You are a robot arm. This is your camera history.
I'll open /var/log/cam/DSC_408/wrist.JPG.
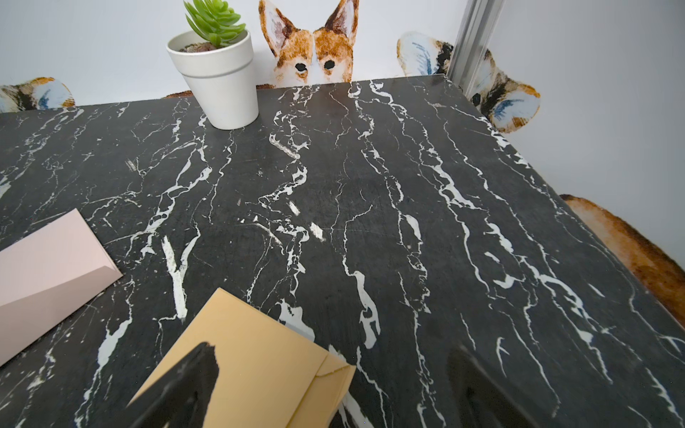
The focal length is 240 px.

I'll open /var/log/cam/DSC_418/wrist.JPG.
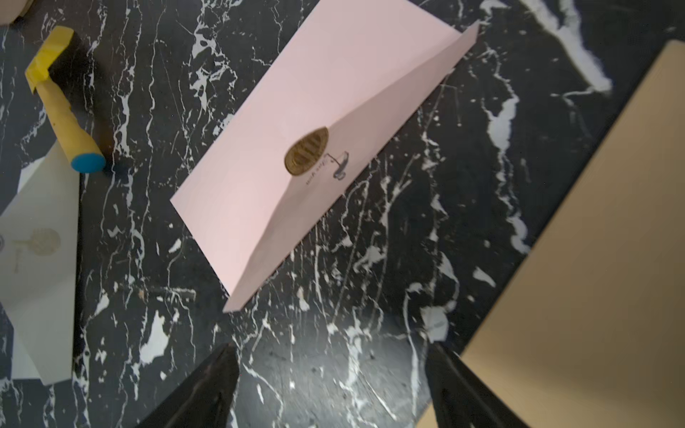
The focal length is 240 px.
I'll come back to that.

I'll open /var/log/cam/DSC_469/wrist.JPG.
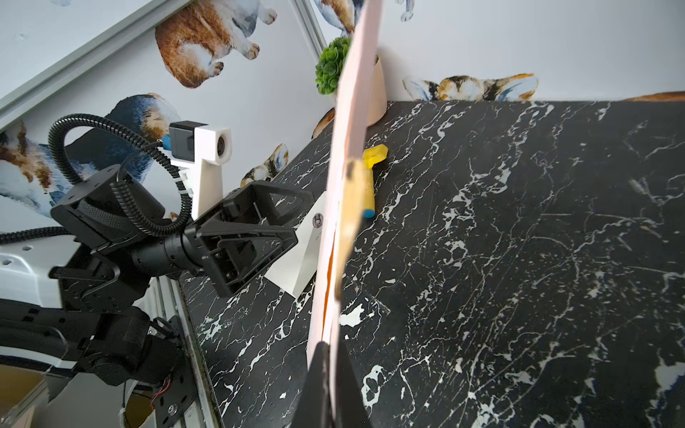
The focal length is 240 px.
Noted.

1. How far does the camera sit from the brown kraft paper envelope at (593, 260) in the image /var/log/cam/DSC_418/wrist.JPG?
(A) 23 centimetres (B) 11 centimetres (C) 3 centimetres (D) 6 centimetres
B
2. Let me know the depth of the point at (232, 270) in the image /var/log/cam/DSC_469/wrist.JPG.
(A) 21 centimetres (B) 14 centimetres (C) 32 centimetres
A
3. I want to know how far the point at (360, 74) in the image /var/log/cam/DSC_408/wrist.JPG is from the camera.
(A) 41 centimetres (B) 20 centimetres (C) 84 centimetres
A
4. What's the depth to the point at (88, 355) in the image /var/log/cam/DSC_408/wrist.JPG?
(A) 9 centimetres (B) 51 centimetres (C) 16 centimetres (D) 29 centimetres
C
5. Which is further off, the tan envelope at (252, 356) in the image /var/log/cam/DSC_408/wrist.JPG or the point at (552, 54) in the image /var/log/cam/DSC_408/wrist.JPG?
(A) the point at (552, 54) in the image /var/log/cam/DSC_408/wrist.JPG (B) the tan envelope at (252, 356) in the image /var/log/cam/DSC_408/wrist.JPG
A
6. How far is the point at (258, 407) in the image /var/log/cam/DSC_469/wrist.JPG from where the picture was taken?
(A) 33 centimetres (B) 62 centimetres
A
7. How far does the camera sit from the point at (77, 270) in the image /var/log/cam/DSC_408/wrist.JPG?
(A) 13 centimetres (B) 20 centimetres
B
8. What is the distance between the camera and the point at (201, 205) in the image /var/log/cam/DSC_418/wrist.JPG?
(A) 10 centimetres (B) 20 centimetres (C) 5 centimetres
B
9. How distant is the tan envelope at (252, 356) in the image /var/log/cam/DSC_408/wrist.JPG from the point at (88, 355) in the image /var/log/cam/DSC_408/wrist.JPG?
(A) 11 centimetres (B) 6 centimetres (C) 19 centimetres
A
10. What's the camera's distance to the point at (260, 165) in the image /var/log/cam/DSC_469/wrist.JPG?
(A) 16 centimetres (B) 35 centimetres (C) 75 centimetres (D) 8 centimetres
C
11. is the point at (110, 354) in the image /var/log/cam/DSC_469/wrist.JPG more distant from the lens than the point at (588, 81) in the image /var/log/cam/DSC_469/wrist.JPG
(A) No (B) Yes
A
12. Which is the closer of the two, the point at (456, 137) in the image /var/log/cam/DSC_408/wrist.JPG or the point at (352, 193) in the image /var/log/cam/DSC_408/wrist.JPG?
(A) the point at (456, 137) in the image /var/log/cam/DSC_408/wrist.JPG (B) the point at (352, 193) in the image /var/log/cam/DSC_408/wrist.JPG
B
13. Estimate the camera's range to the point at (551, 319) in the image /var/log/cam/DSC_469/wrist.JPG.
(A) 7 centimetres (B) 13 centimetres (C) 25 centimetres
C
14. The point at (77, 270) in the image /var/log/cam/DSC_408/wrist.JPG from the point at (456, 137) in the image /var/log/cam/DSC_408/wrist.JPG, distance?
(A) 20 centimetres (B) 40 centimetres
B
